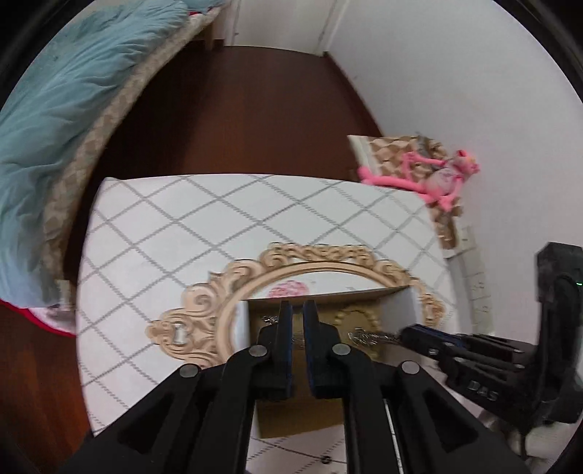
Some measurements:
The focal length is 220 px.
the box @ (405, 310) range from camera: 217 mm
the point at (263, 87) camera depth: 1107 mm
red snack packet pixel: Not in view
